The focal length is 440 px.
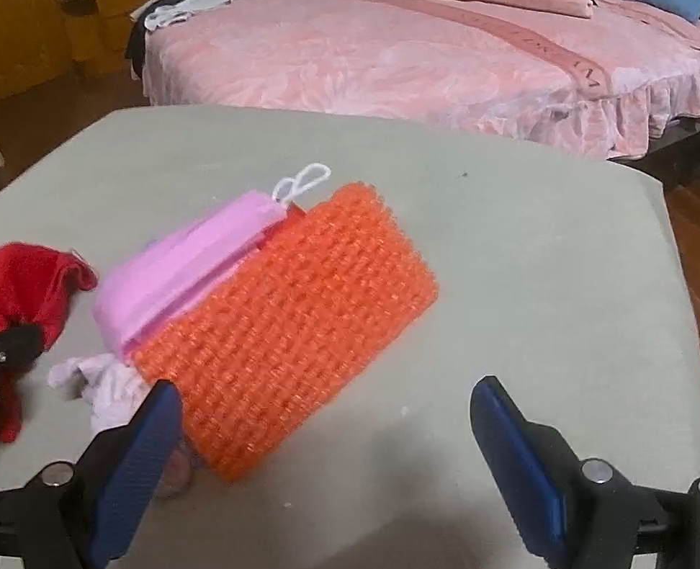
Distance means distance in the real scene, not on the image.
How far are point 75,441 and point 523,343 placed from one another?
0.213m

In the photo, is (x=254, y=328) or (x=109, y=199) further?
(x=109, y=199)

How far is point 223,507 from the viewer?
0.148 meters

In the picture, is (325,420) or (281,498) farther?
(325,420)

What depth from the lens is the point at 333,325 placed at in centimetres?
18.2

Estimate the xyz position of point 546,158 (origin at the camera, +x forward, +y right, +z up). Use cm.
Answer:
(31.7, 15.8, 9.8)

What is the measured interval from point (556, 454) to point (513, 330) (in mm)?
129

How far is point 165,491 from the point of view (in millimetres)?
148

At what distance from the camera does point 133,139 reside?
0.380 m

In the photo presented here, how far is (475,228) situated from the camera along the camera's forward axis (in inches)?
10.18

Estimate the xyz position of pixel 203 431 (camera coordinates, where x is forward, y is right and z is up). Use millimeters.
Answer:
(148, -52, -54)

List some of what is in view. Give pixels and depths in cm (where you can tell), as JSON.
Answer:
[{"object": "table", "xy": [506, 220], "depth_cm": 26.2}, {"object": "orange mesh", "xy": [283, 328]}]

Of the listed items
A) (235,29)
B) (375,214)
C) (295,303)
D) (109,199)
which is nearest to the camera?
(295,303)

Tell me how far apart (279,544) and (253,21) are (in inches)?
43.41

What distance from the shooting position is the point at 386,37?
0.741m

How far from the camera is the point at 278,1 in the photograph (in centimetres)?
116.5

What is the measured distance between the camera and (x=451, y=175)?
0.985 feet

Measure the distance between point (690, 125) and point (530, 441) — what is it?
4.562 feet
